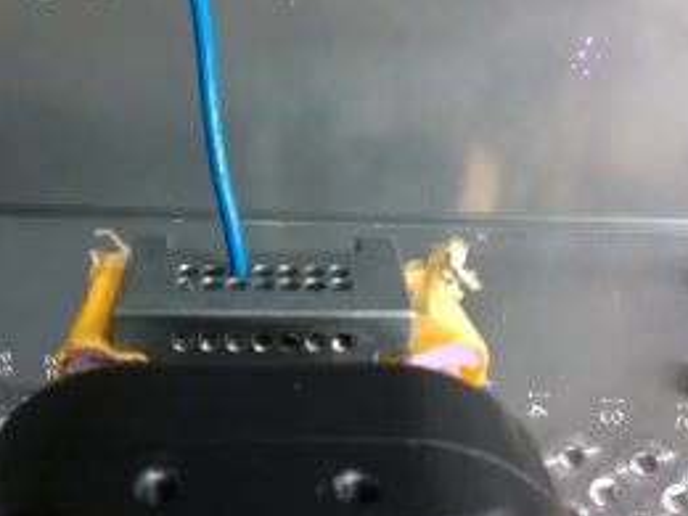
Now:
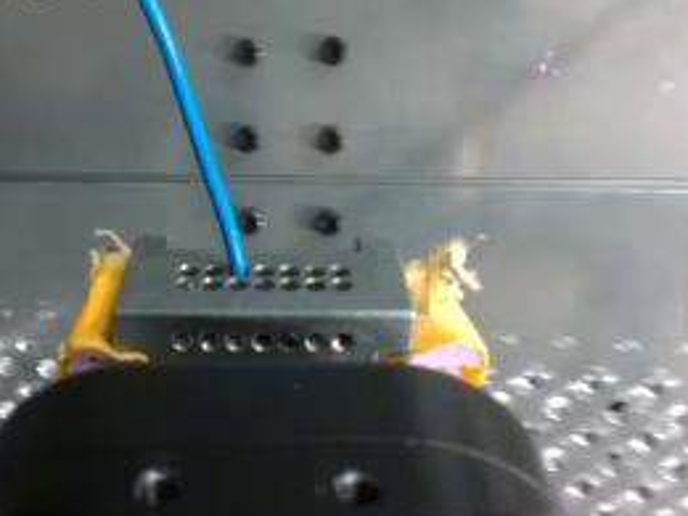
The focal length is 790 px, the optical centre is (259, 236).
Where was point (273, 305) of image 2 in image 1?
moved
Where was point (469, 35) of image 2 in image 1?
out of view
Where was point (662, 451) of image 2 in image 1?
out of view
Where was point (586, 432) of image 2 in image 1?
out of view
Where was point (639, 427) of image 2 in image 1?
out of view
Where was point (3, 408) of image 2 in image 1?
hidden
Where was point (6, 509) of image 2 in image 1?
on the gripper
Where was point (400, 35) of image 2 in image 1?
out of view
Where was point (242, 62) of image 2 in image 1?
out of view
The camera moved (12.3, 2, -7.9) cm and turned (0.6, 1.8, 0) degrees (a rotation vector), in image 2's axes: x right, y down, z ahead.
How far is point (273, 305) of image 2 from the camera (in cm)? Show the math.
In image 1: it moved, so can't triangulate
Depth by eye: about 11.6 cm
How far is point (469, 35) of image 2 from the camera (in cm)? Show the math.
In image 1: out of view, so can't triangulate
Depth by eye: about 26.3 cm
